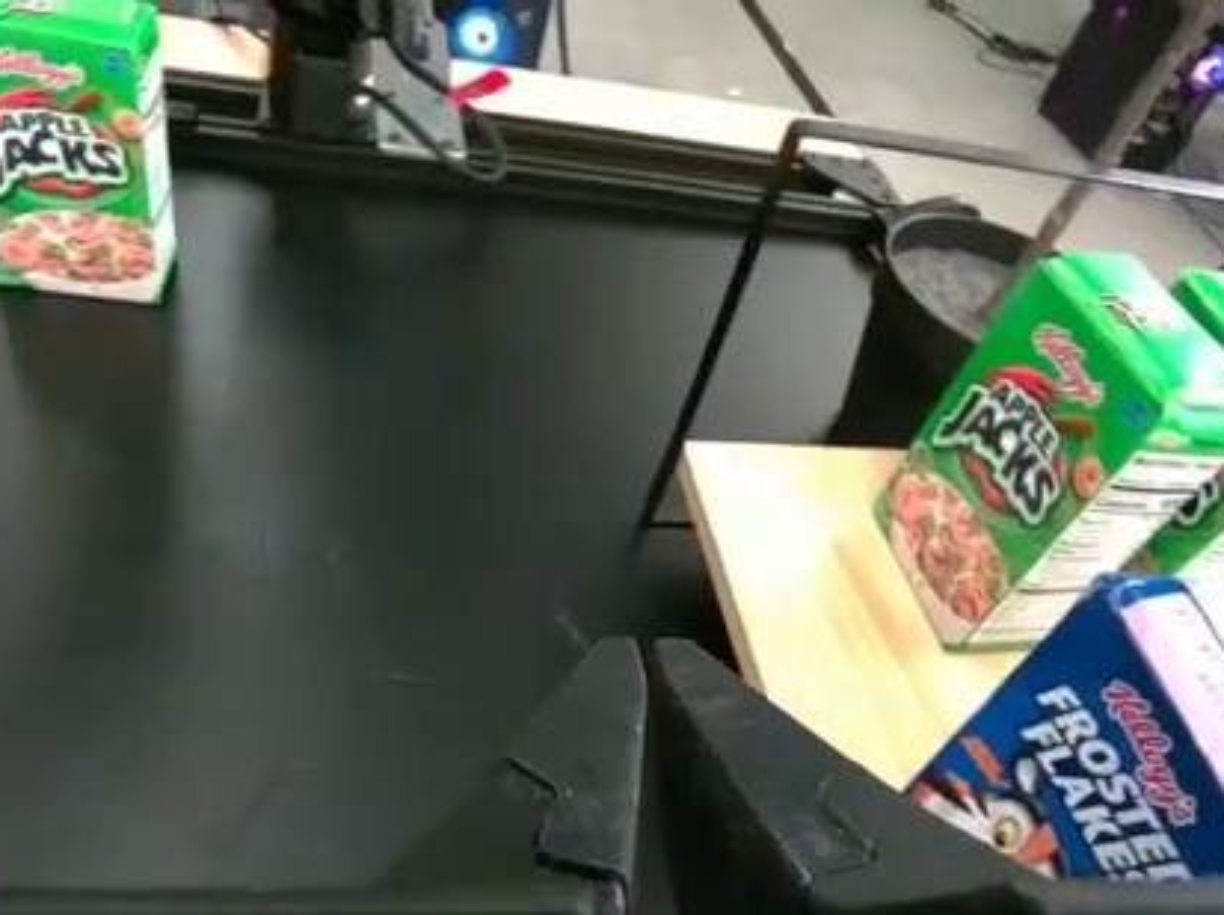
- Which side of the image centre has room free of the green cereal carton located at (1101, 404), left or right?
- left
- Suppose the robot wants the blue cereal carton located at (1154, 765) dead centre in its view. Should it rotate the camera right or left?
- right
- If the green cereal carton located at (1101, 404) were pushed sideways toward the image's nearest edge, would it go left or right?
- right
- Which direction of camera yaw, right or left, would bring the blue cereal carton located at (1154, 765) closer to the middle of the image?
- right
